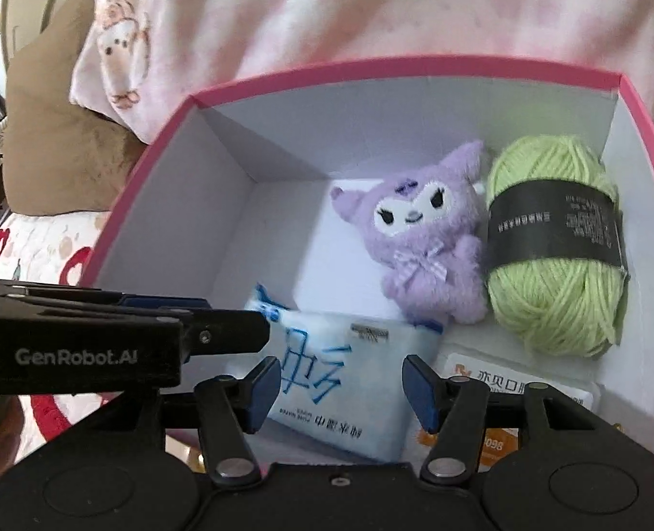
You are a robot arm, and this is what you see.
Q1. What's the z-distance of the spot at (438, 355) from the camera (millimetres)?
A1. It's roughly 182 millimetres from the lens.

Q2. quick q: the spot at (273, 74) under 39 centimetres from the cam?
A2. yes

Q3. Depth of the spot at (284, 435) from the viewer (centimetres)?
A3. Somewhere near 19.8 centimetres.

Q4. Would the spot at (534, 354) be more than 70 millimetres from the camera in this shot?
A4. yes

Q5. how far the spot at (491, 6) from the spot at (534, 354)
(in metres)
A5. Looks like 0.208 metres.

